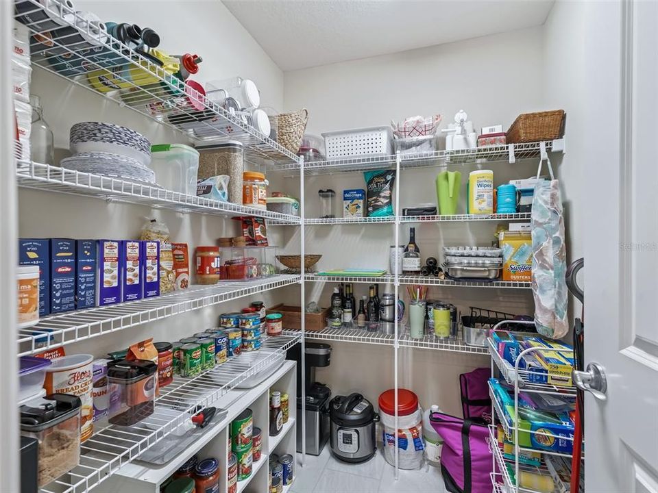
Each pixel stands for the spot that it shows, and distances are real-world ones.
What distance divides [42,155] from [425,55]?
7.15ft

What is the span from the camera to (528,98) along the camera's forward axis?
1.90 metres

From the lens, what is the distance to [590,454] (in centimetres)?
70

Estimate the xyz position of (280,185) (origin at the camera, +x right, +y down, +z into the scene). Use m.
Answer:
(-0.38, -0.48, 2.38)

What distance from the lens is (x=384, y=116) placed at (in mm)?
2176

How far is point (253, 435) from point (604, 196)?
5.13 ft

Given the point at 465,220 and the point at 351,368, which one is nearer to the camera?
the point at 465,220

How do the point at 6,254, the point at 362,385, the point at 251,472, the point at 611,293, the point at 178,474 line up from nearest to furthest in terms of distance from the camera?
the point at 6,254 → the point at 611,293 → the point at 178,474 → the point at 251,472 → the point at 362,385

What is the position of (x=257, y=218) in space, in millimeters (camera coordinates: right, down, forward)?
(-423, -168, 1801)

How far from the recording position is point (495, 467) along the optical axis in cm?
154

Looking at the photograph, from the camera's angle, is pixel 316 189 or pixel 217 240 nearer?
pixel 217 240

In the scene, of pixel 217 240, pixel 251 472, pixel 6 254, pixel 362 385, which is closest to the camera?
pixel 6 254

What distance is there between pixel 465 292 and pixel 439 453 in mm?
1004

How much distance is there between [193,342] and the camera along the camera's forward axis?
1.31m

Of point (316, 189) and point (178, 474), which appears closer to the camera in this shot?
point (178, 474)

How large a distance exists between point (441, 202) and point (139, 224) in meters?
1.56

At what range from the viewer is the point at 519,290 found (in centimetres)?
188

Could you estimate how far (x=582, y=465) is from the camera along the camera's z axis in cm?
126

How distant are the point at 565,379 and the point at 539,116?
1.24 m

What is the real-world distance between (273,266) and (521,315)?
5.21 feet

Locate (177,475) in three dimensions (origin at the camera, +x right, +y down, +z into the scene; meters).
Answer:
(-0.55, 0.83, 1.10)

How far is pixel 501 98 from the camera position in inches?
76.3

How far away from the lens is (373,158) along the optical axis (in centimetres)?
189
